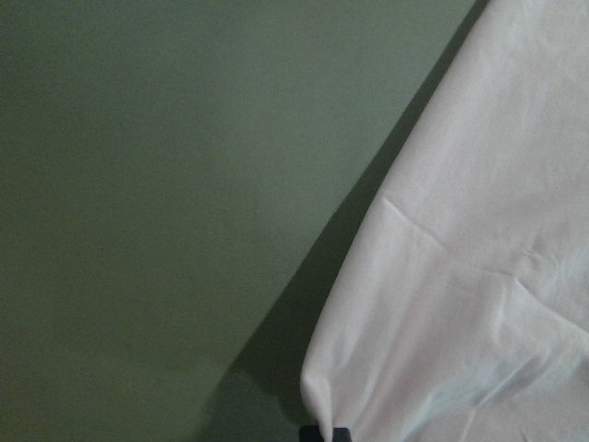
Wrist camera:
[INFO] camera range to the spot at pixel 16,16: 7.5 inches
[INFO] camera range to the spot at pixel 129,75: 7.7 inches
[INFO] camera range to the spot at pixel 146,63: 7.7 inches
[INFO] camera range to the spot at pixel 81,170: 7.4 inches
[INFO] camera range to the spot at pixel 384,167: 8.2 inches
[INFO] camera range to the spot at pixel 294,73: 8.1 inches
